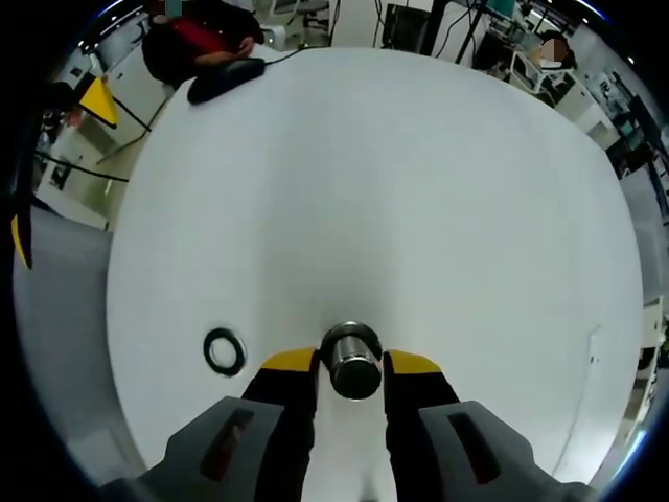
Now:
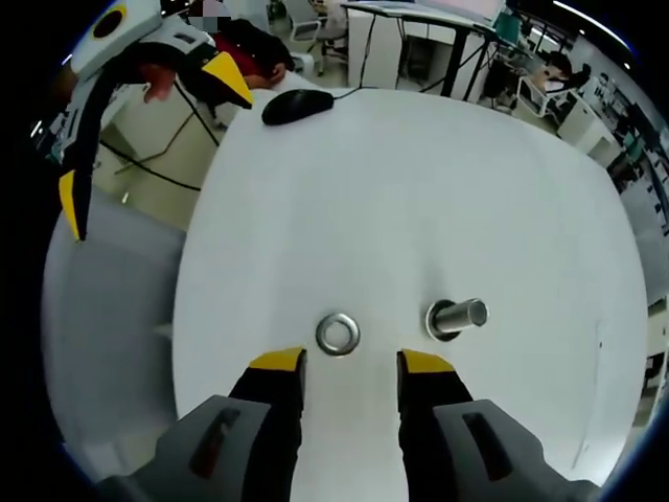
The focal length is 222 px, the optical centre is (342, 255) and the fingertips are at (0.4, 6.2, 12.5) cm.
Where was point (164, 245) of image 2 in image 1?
[97, 248]
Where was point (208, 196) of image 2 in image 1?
[136, 189]
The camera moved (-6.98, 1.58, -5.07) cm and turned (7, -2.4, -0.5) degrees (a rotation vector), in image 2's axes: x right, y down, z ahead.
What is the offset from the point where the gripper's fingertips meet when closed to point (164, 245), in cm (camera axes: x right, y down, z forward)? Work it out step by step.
In image 1: (97, 248)
Lens distortion: too large to triangulate
Estimated depth ≈ 19.3 cm
Right of the camera ≈ -20.3 cm
Down from the camera ≈ -1.2 cm
Offset = (right, down, depth) − fingertips = (-20.3, -1.2, 19.3) − (0.4, 6.2, 12.5) = (-20.7, -7.4, 6.8) cm
Between the fingers? no
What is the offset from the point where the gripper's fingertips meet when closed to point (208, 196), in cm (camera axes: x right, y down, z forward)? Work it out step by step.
In image 1: (136, 189)
Lens distortion: too large to triangulate
Estimated depth ≈ 22.9 cm
Right of the camera ≈ -16.4 cm
Down from the camera ≈ -7.3 cm
Offset = (right, down, depth) − fingertips = (-16.4, -7.3, 22.9) − (0.4, 6.2, 12.5) = (-16.8, -13.5, 10.4) cm
Between the fingers? no
